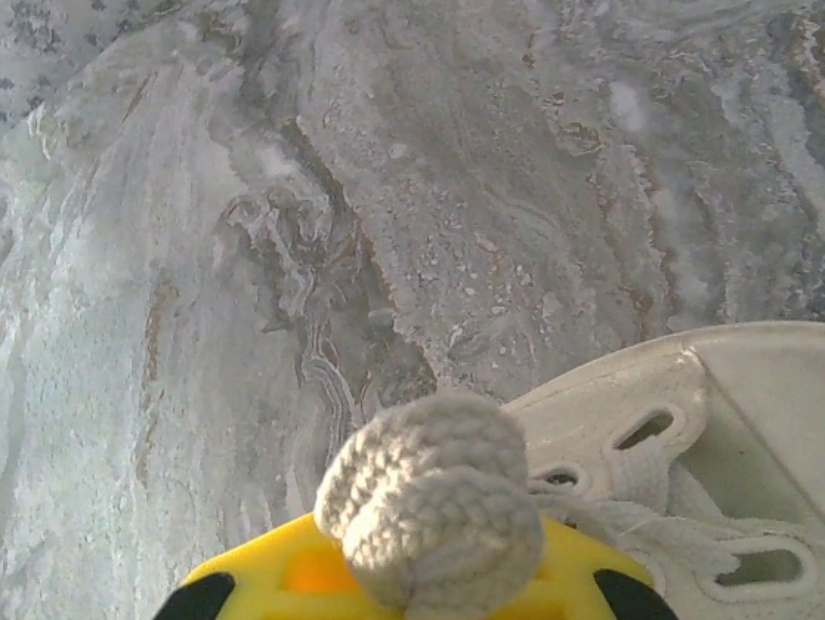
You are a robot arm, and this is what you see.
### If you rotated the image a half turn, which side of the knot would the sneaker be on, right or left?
Left

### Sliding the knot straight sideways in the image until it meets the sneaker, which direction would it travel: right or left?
Right

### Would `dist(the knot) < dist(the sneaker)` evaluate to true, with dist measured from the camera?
Yes

